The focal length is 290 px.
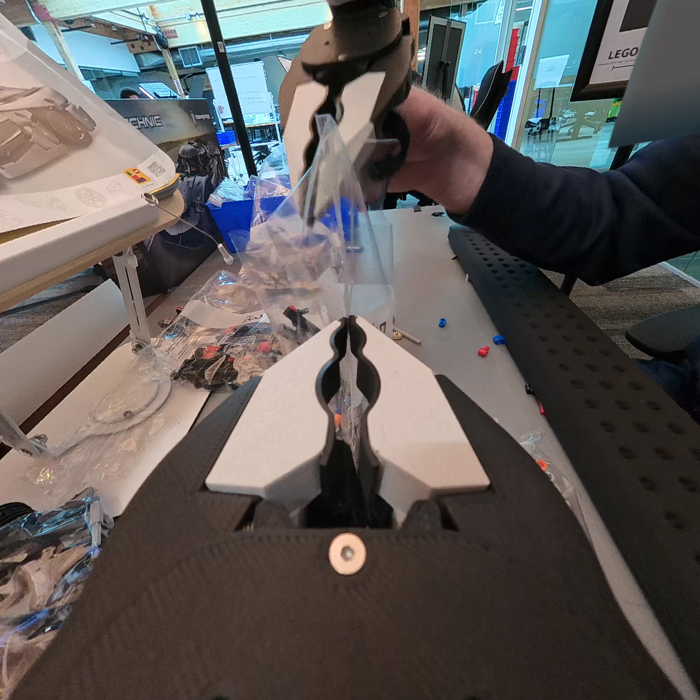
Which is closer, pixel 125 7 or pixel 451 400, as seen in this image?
pixel 451 400

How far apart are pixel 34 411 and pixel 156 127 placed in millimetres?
472

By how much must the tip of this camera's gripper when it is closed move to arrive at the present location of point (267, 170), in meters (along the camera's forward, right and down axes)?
(0.391, -0.154, -0.316)

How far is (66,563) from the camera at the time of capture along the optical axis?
18.5cm

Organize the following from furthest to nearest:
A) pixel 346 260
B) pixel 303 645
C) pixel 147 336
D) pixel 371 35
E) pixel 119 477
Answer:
pixel 147 336 > pixel 119 477 > pixel 371 35 > pixel 346 260 > pixel 303 645

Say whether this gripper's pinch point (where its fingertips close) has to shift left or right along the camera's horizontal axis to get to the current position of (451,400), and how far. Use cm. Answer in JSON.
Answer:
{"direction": "right", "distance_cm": 2.9}

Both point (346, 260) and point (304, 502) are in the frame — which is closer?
point (304, 502)

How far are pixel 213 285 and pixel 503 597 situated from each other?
0.494m

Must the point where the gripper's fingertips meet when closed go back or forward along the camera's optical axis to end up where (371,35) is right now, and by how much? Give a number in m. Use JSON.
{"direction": "forward", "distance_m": 0.041}

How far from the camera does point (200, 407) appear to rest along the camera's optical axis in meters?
0.299

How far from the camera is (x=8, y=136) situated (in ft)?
0.706

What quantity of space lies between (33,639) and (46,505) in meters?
0.110

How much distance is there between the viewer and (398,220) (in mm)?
702

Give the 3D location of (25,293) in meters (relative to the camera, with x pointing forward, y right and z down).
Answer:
(0.189, -0.208, -0.036)

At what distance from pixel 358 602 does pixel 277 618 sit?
12 millimetres

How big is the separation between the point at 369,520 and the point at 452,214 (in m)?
0.320

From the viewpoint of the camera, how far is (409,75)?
18.4 centimetres

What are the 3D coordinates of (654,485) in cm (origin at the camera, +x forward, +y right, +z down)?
(18.9, 19.7, 8.7)

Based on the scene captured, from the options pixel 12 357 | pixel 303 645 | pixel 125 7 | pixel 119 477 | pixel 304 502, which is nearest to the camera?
pixel 303 645

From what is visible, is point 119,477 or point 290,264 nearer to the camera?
point 290,264

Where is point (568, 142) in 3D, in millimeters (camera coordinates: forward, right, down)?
(3772, 2802, -2666)

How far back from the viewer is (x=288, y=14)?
15.483ft

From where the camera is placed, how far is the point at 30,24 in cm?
485.0

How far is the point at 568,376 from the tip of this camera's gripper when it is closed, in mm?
226

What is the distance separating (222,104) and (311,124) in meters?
6.092

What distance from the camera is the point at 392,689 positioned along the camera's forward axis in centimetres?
3.7

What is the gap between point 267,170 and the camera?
0.543 m
